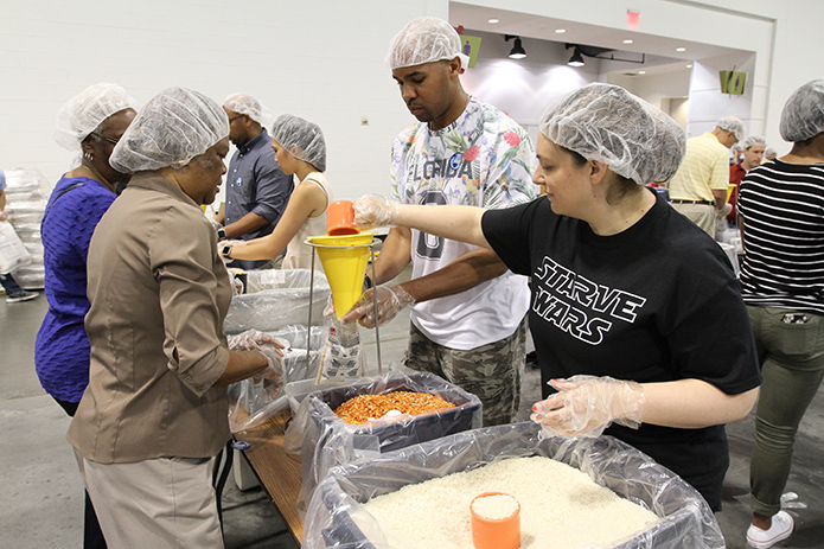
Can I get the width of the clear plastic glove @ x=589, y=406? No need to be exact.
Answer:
Best guess: 0.1m.
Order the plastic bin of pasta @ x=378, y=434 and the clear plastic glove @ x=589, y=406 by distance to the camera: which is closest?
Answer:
That would be the clear plastic glove.
